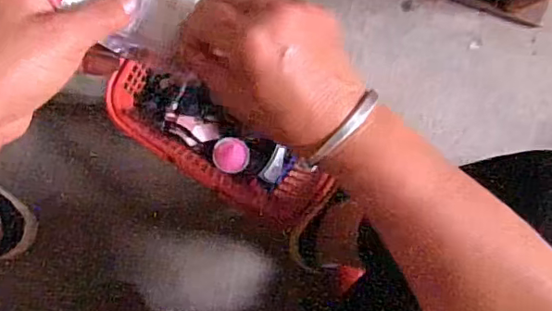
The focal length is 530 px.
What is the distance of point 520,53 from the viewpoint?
838 mm

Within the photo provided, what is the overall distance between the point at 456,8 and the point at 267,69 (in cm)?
62.7

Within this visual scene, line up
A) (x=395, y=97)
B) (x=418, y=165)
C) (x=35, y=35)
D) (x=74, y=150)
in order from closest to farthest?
(x=35, y=35) → (x=418, y=165) → (x=74, y=150) → (x=395, y=97)

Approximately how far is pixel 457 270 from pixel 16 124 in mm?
249

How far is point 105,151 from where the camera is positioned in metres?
0.72

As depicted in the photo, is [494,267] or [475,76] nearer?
[494,267]

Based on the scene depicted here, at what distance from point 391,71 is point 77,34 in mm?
595

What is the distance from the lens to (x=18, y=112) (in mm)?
275

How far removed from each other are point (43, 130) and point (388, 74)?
0.49 metres

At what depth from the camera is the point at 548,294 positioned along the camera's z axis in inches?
11.21

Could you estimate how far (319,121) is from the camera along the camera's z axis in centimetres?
28.8

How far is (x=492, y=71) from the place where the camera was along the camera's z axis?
0.84m

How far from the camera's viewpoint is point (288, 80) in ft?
0.93

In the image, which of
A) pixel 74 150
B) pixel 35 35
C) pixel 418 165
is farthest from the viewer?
pixel 74 150

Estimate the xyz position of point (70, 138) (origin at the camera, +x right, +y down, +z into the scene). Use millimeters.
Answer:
(-271, -23, 704)

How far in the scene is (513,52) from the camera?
0.84 metres

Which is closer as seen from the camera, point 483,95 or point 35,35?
point 35,35

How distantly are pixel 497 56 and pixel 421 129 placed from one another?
17.0 cm

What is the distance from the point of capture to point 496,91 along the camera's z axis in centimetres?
84.0

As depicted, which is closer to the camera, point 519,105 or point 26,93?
point 26,93

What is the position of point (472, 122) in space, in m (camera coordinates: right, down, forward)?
(0.306, -0.051, 0.830)

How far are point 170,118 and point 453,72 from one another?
1.443ft

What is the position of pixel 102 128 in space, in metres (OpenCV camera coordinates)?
(-0.234, -0.037, 0.720)
